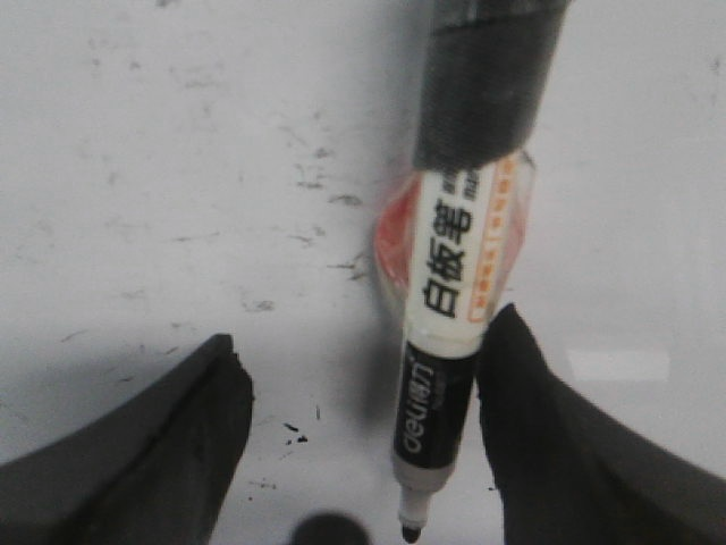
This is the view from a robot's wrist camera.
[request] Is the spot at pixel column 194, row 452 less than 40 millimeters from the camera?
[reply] No.
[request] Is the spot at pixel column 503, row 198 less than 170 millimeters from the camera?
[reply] Yes.
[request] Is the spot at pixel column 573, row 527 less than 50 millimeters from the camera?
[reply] No.
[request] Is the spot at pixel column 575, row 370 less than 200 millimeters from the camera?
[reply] Yes.
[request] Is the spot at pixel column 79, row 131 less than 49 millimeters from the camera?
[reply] No.
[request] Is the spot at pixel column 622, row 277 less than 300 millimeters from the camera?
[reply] Yes.
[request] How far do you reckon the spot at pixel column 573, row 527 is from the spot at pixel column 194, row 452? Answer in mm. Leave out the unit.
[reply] 54
